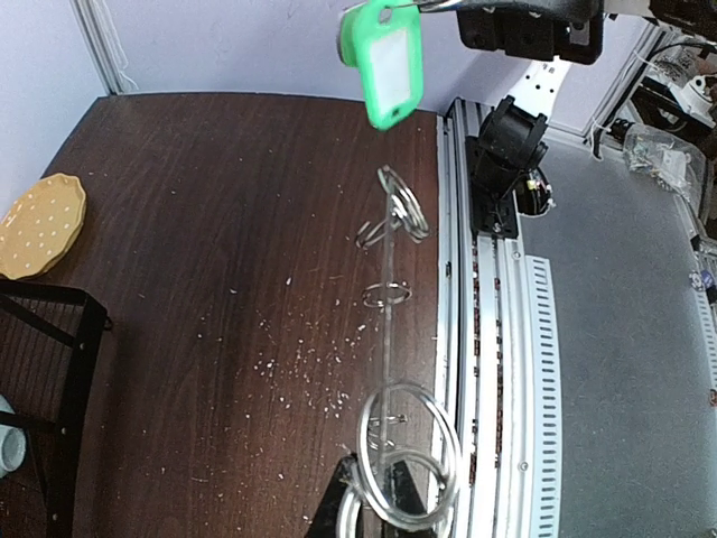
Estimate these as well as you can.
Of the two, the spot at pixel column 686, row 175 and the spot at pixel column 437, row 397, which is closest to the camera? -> spot at pixel column 437, row 397
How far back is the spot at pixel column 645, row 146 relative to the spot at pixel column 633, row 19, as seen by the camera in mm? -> 208
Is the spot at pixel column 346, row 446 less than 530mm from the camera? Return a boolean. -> true
